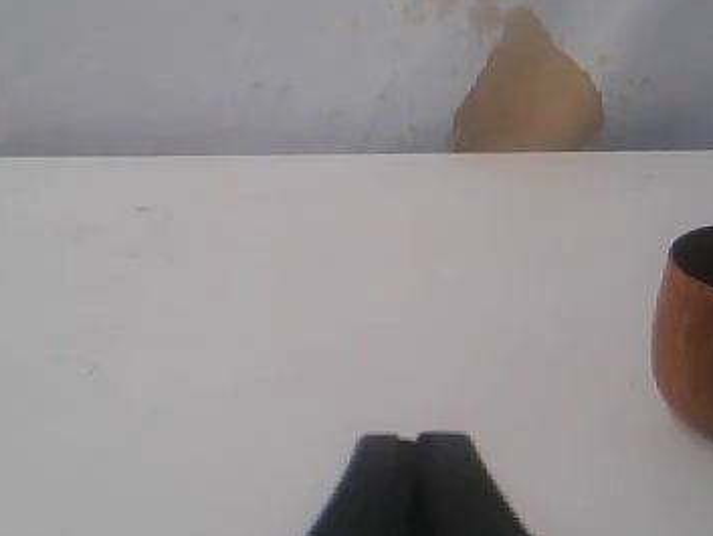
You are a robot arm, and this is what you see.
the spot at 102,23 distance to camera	69.1 cm
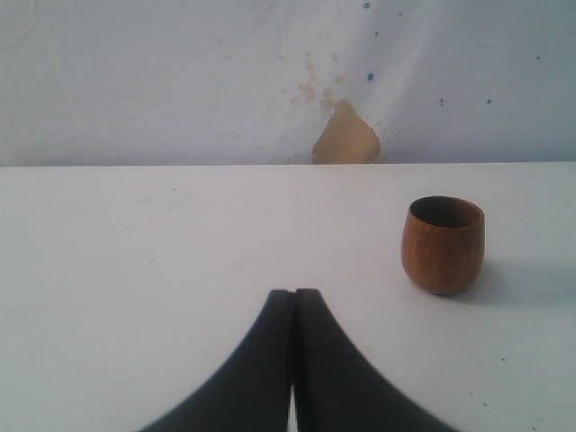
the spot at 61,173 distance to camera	71.7 cm
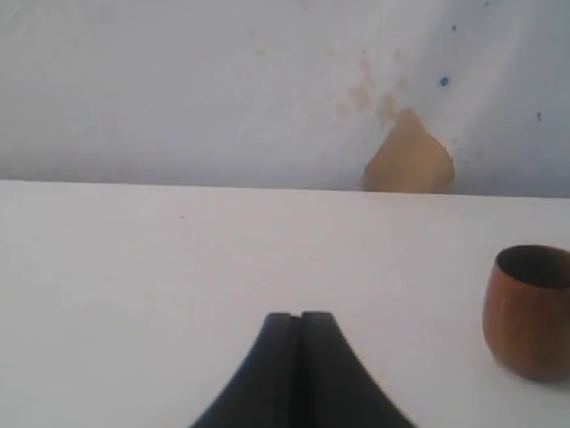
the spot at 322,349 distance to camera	9.9 cm
